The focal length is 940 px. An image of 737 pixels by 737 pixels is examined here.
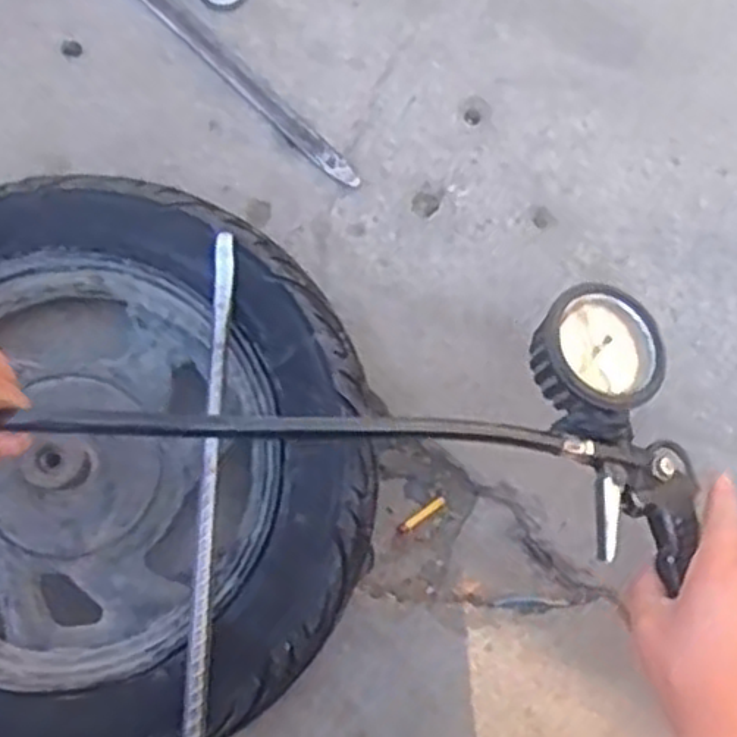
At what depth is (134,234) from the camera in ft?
1.947

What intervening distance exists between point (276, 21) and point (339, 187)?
0.138 metres

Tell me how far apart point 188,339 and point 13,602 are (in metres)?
0.194

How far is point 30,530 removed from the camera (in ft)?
1.889

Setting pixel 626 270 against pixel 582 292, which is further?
pixel 626 270

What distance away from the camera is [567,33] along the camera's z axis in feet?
2.302

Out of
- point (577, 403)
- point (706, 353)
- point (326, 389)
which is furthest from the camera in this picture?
point (706, 353)

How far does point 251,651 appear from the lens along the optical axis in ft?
1.768

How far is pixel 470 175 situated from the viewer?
0.678 m

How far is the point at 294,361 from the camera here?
577 mm

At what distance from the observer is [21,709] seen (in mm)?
534

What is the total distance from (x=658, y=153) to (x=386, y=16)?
22.4cm

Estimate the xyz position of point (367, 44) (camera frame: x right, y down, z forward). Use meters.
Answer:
(0.000, -0.239, 0.706)

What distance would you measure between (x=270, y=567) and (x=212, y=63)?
37.4cm

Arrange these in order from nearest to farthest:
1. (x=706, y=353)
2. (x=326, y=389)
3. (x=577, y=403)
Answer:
(x=577, y=403) → (x=326, y=389) → (x=706, y=353)

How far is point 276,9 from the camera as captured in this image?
708mm

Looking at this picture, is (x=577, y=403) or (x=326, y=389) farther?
(x=326, y=389)

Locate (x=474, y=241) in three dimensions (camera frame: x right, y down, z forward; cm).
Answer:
(7.6, -8.9, 66.9)

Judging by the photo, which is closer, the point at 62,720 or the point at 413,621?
the point at 62,720

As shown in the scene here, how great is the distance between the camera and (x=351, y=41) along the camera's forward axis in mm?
705

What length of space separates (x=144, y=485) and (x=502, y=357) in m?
0.254

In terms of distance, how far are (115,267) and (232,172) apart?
12.8 cm

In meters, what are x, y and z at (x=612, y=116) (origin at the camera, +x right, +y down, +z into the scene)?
(0.178, -0.182, 0.687)
